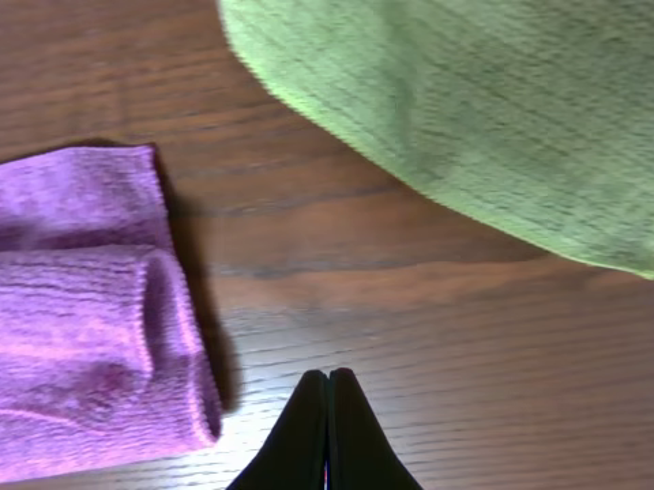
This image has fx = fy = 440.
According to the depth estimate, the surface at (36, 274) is 0.16 m from the camera.
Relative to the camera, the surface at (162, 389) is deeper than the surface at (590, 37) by 0.04 m.
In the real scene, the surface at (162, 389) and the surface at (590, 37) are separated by 0.19 m, point to point.
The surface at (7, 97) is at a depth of 0.18 m.
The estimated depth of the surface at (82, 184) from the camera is 0.18 m.
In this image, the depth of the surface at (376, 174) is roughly 0.17 m.
